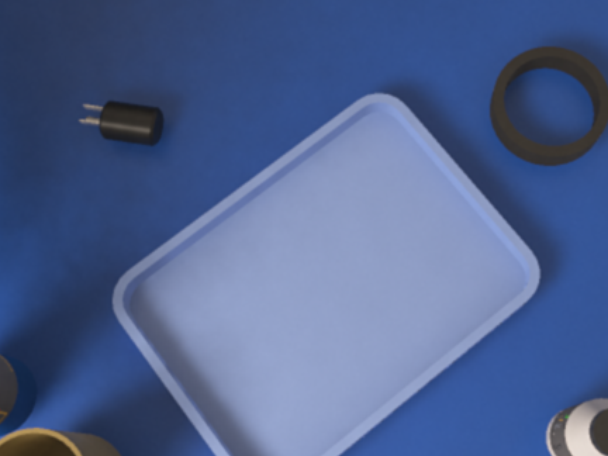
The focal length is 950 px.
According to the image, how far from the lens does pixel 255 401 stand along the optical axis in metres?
0.721

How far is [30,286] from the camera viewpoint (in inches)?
29.89

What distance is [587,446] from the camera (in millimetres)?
596

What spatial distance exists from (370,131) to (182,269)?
0.605ft

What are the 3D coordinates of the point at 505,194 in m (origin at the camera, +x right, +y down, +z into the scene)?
(0.160, -0.026, 0.747)

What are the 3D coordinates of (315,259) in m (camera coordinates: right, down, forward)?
(0.010, 0.024, 0.743)

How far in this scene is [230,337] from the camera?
734 mm

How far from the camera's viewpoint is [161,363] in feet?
2.335

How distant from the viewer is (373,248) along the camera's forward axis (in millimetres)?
742

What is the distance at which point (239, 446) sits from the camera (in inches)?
28.09

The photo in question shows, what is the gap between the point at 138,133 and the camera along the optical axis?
755 mm

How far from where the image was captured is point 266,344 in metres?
0.730

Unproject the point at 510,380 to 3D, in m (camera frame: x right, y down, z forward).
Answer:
(0.155, 0.115, 0.712)
